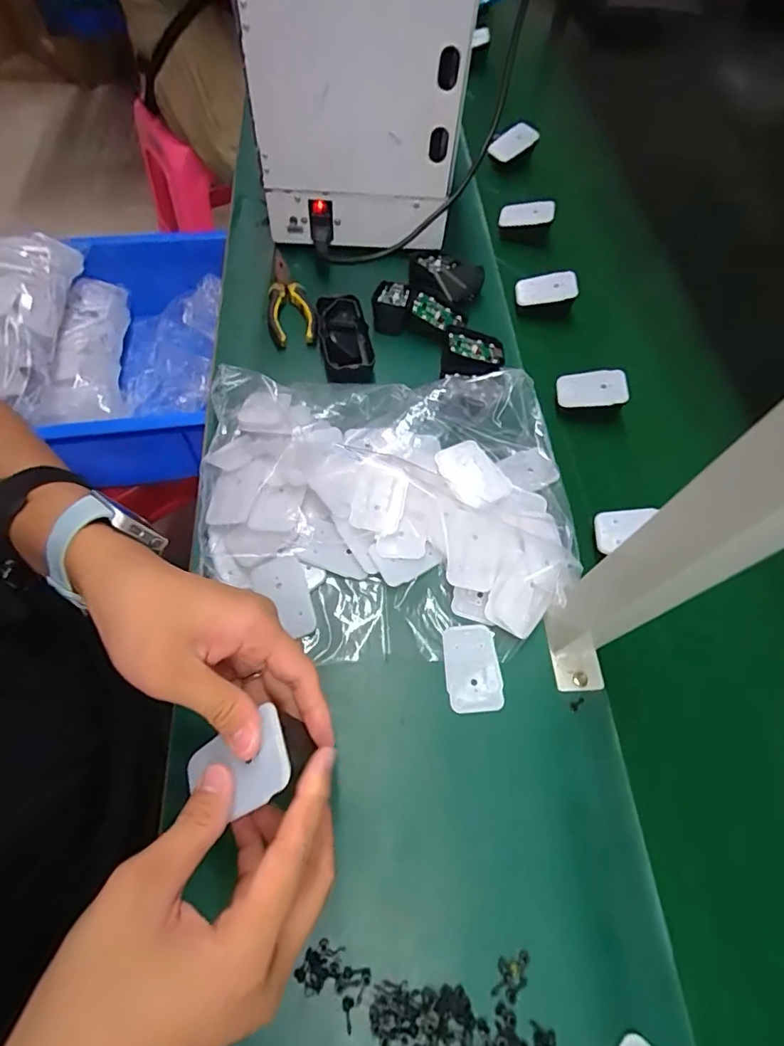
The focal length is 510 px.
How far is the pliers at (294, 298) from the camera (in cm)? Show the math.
Edge pixels: (274, 250), (286, 347)
Actual span across the line of sight ≈ 11.4 cm
Span in the image = √((286 - 274)² + (347 - 250)²) = 98 px
Distance from the camera = focal length × actual span / span in the image = 510 × 11.4 / 98 = 59.3 cm
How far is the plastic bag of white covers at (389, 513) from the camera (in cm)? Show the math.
Edge pixels: (197, 518), (572, 518)
Actual span across the line of sight ≈ 33.1 cm
Span in the image = 572 - 197 = 375 px
Distance from the camera = focal length × actual span / span in the image = 510 × 33.1 / 375 = 45.0 cm
